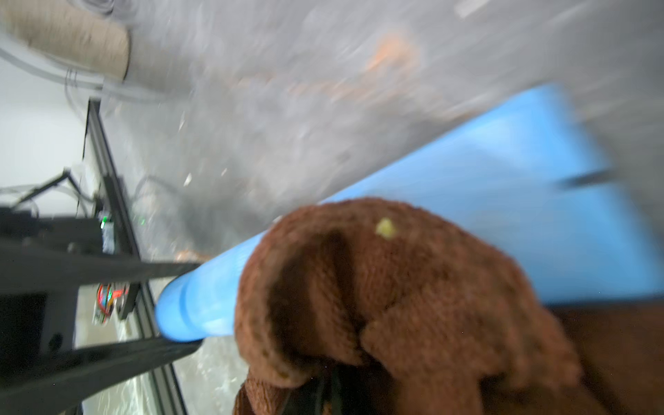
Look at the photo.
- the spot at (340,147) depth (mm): 99
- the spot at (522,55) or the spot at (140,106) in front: spot at (522,55)
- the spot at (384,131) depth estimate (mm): 87
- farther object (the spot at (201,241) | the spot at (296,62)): spot at (201,241)
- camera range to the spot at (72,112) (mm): 449
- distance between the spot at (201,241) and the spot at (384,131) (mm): 153
